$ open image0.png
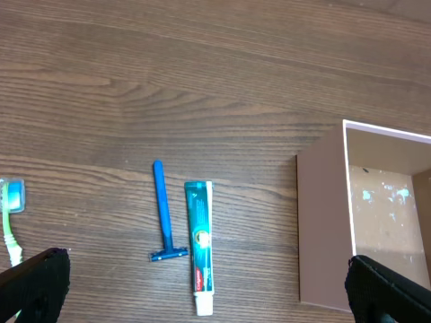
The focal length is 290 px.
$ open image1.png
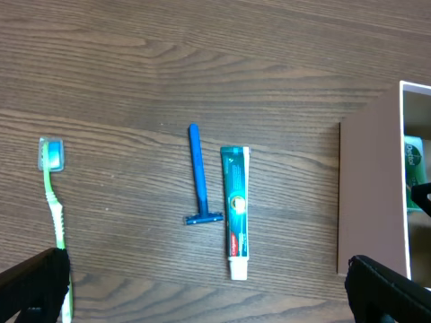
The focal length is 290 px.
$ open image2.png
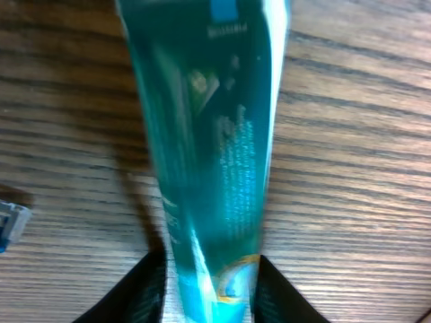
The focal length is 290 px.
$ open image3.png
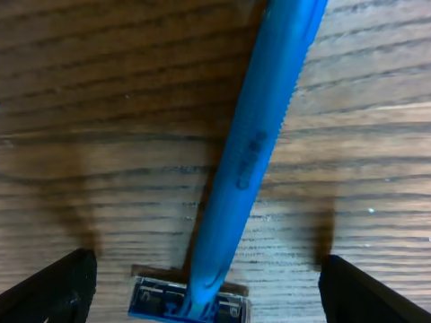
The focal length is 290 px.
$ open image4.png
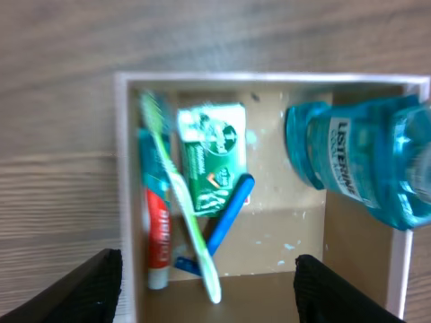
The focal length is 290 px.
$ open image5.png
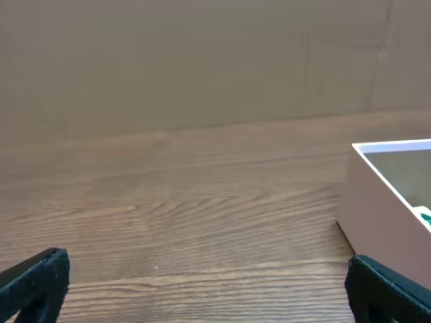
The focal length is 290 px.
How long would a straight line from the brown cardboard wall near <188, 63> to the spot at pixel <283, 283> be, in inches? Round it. 16
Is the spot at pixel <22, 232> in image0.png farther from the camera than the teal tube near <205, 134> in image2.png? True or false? True.
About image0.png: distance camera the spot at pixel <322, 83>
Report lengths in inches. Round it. 18
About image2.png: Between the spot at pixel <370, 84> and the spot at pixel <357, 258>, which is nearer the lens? spot at pixel <370, 84>
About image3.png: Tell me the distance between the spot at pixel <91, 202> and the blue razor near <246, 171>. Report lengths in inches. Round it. 2
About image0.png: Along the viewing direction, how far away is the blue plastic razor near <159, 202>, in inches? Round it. 13
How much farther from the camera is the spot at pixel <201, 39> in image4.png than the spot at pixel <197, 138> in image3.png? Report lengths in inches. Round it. 6
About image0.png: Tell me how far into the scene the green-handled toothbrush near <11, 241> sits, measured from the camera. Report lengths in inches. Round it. 11
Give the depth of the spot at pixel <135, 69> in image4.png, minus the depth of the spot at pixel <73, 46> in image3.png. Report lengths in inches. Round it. 7
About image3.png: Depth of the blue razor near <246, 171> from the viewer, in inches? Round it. 3
